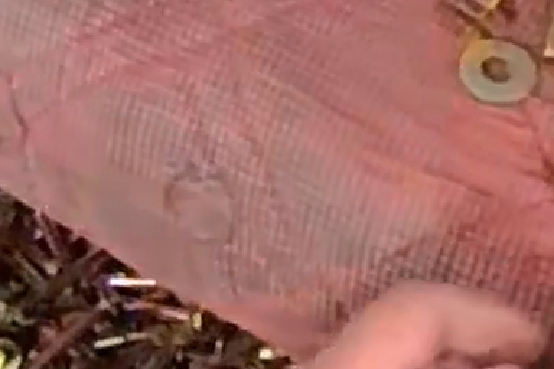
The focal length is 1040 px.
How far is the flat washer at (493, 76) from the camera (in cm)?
33.6
